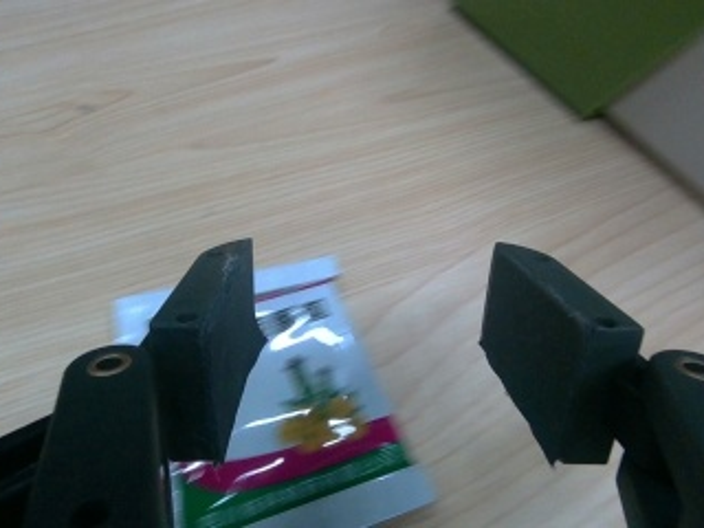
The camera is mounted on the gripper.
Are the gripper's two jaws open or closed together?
The jaws are open, with a wide gap between them.

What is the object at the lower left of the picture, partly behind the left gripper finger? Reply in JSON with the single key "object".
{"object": "sachet"}

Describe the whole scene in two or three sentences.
Two dark gripper fingers reach in from the bottom corners over a pale wood-grain surface. A shiny white packet with pink and green bands and a picture of yellow fruit lies flat at the lower left. A blurry object with a green face and a greyish face is partly visible in the top right corner.

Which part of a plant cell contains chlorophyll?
The chloroplast

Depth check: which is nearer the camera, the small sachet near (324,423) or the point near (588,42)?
small sachet

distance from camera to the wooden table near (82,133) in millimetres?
200

